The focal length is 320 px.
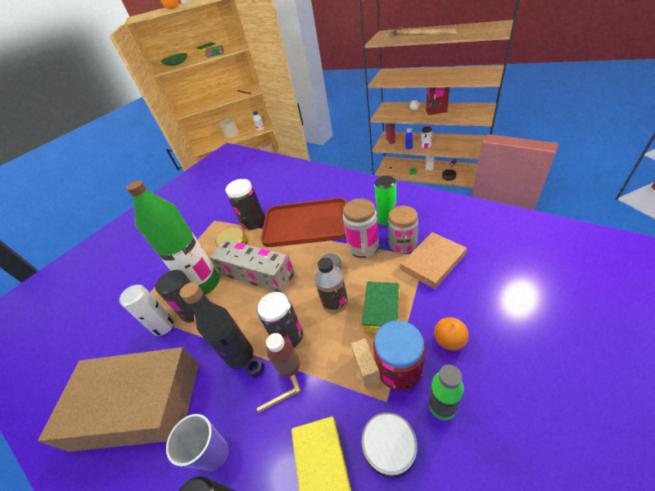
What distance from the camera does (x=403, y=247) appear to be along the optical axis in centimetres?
78.3

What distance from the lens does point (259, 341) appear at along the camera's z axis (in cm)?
69.6

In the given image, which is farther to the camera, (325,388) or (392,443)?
(325,388)

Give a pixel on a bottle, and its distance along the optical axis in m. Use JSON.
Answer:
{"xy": [331, 286], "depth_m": 0.647}

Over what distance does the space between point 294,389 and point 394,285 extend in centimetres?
29.2

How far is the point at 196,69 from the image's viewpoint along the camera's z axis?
181.2 centimetres

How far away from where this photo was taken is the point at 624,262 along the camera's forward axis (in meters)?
0.687

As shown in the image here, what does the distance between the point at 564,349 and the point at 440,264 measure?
269 millimetres

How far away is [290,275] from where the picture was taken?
796 millimetres

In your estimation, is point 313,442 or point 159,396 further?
point 159,396

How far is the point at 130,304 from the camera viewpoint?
0.656m

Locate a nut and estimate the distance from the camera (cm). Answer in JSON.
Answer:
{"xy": [256, 371], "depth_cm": 63.1}

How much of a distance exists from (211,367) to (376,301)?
0.370 meters

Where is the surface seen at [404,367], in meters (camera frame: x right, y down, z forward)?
(0.123, 0.193, 0.512)

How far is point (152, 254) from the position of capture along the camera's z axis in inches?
37.80

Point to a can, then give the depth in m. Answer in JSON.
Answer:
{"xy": [146, 309], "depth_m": 0.684}

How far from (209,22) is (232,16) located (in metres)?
0.125

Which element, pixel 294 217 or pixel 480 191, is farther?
pixel 480 191

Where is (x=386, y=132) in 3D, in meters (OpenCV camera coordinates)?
(0.385, -0.729, 2.088)

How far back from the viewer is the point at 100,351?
0.747 m
